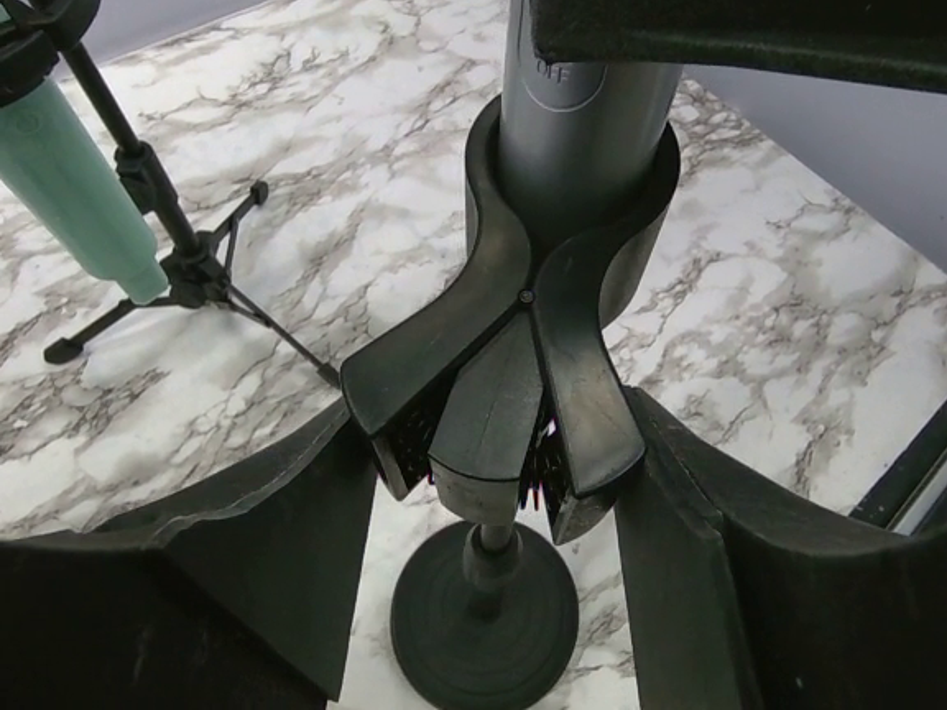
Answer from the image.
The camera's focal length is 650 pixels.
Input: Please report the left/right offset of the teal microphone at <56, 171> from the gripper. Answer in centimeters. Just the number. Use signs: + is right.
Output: -16.3
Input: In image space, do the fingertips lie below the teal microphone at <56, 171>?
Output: yes
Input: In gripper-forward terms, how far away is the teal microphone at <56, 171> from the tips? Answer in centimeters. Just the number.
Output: 10.6
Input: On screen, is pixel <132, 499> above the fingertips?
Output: no
